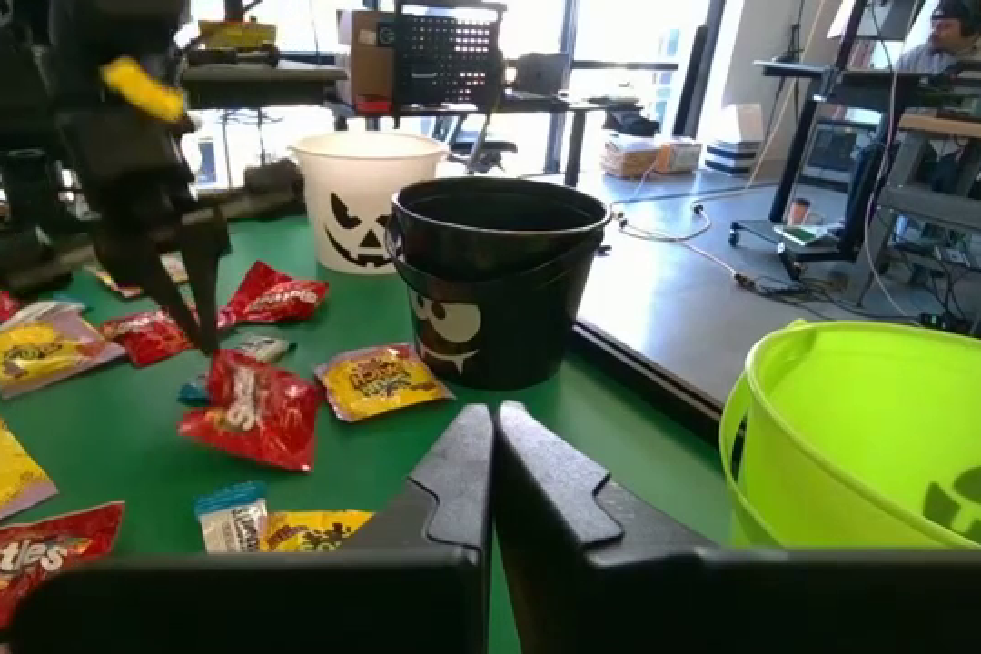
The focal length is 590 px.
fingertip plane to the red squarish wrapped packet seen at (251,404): 20.3 cm
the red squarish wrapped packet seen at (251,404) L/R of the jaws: left
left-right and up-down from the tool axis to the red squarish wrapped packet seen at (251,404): left 11.9 cm and down 10.1 cm
